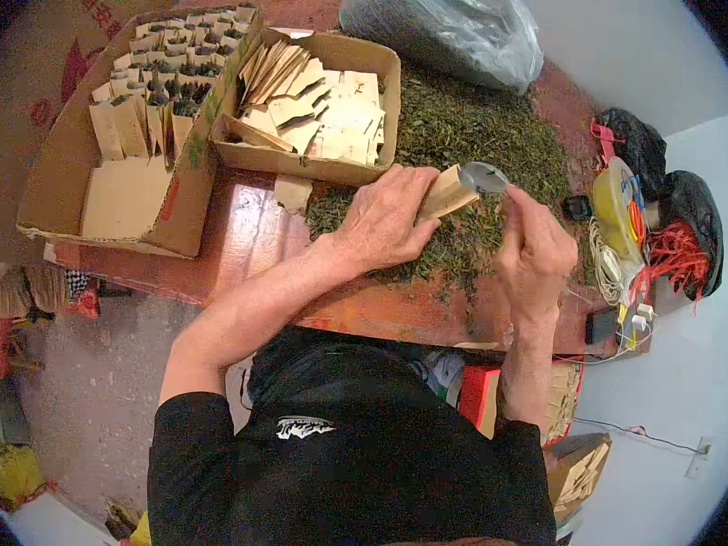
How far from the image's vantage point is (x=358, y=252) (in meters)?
0.30

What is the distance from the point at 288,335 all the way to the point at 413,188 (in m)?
0.31

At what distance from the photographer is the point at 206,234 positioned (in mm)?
321

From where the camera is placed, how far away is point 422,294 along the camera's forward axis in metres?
0.38

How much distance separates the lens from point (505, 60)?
1.041 feet

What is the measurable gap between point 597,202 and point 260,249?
2.582 ft

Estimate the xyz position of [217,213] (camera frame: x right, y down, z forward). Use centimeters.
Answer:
(-19.2, -7.9, 32.5)

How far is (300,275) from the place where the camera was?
0.947ft

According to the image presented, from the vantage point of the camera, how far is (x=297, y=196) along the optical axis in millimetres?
336

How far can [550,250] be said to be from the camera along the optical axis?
19.6cm

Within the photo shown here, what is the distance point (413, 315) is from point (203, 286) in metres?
0.28

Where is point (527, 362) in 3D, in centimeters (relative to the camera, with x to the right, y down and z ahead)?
(18.8, 10.1, 26.8)

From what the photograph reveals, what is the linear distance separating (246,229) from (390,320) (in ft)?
0.74

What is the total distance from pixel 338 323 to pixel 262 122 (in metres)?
0.28

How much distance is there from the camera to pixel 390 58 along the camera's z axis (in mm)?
322

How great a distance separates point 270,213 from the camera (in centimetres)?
34.3

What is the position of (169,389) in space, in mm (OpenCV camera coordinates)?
(-205, 124, 223)

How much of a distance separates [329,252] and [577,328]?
0.55 meters
